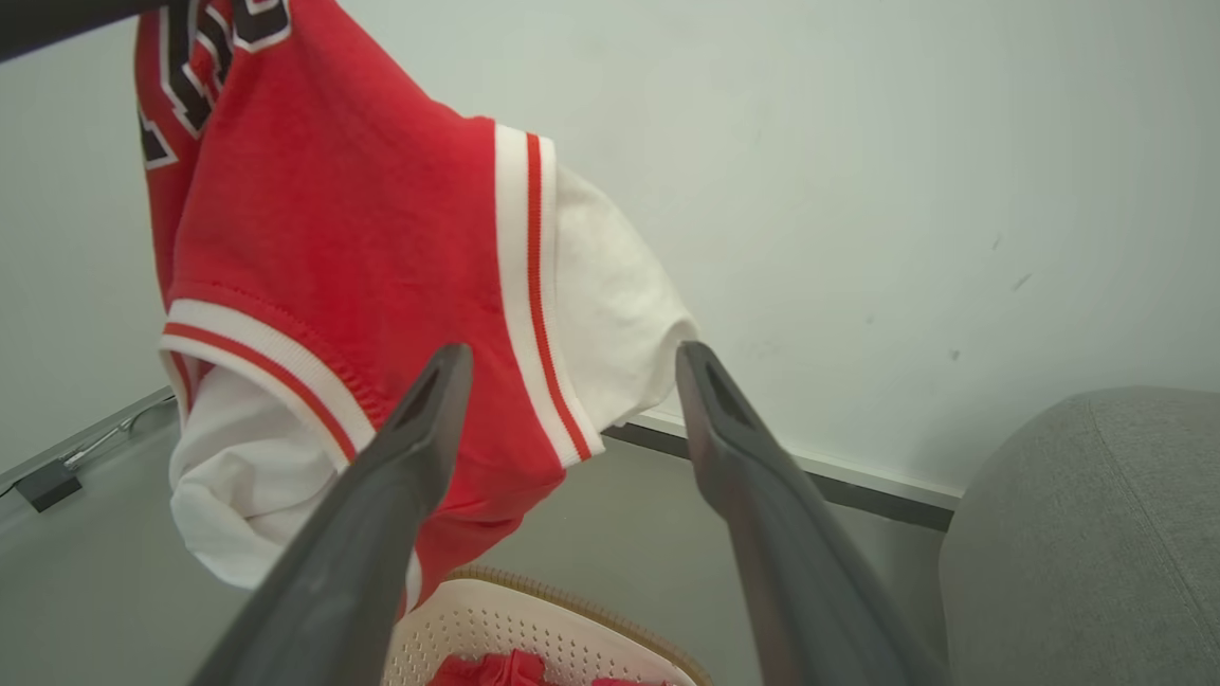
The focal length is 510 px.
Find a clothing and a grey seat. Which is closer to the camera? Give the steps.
Clothing: at (382, 229), depth ≈ 16.0 cm
Grey seat: at (1106, 555), depth ≈ 28.2 cm
Compare the depths: 16.0 < 28.2
Closer to the camera: clothing
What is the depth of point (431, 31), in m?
0.610
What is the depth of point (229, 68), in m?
0.143
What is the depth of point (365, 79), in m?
0.146
